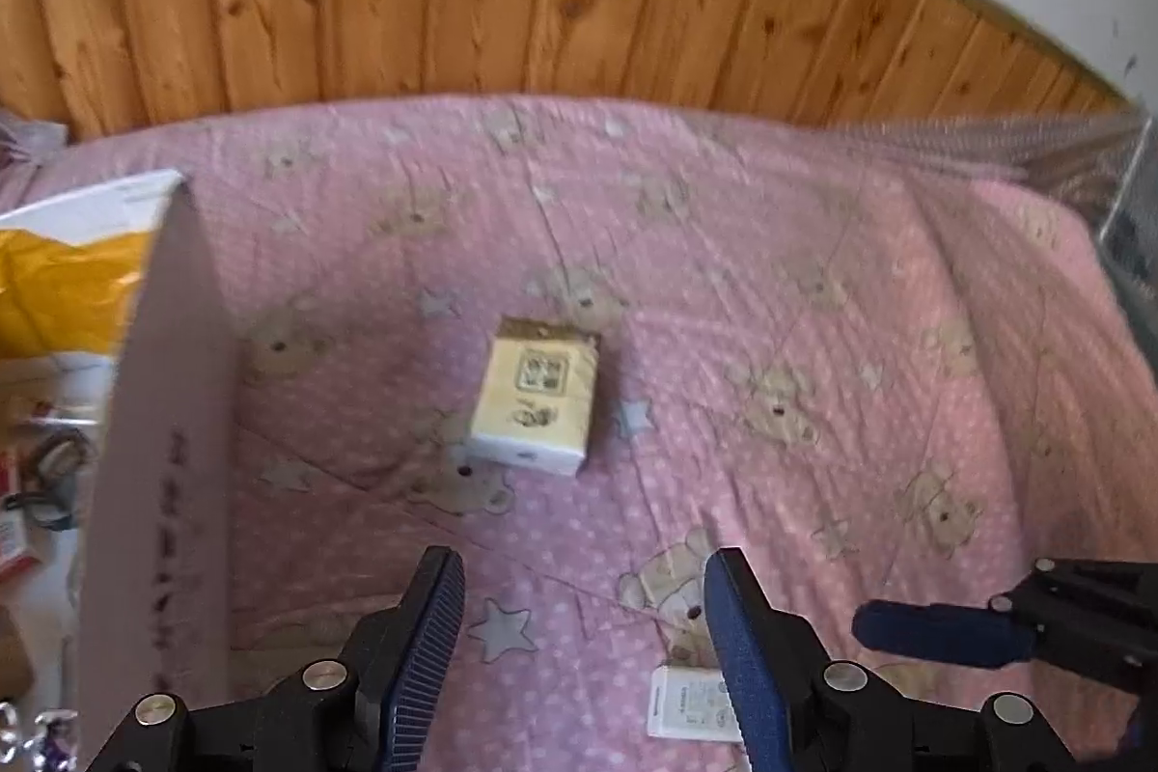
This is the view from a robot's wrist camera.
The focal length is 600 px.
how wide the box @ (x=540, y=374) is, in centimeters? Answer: 5.3 centimeters.
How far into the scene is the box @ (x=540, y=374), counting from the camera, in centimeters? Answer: 28.5 centimeters.
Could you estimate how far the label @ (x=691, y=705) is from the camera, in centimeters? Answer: 21.1 centimeters.
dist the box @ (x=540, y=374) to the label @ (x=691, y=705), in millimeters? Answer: 164 millimeters.
